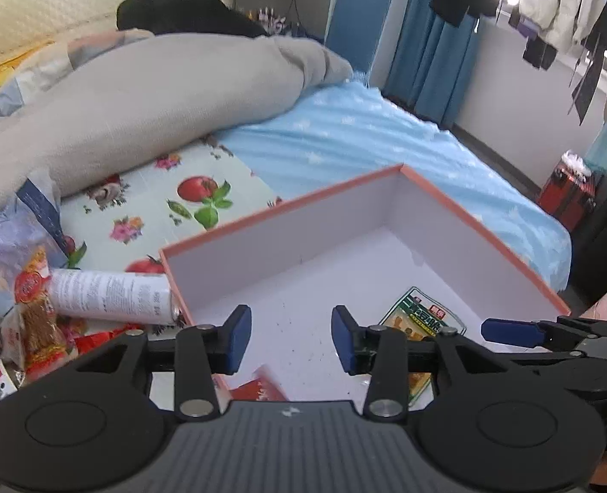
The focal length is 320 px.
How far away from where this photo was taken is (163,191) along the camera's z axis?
497 millimetres

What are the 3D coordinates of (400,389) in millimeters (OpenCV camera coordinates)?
(23, 33, 68)

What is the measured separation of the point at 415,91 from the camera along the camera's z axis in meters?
2.118

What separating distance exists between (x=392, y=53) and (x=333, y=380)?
8.035 feet

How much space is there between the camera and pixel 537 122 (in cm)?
157.1

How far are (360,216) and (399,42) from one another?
2.233 metres

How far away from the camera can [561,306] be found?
0.906ft

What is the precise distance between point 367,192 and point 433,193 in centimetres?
9.0

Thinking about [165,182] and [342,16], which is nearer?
[165,182]

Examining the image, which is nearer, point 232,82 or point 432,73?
point 232,82

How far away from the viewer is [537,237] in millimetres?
540

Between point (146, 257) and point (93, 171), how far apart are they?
220 mm

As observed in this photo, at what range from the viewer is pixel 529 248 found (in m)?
0.514

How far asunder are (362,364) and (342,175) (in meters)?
0.503

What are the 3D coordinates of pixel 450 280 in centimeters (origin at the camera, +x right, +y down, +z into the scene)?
(21.3, 5.0, 42.9)

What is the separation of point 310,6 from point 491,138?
60.28 inches

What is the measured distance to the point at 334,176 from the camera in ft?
1.868

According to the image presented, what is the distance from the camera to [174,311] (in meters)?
0.329

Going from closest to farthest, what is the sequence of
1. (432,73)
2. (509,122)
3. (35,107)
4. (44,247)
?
1. (44,247)
2. (35,107)
3. (509,122)
4. (432,73)

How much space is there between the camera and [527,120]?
5.352 feet

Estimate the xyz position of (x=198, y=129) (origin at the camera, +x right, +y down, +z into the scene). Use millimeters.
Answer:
(-205, -231, 578)

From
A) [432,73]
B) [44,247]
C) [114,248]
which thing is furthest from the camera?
[432,73]

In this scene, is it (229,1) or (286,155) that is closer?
(286,155)
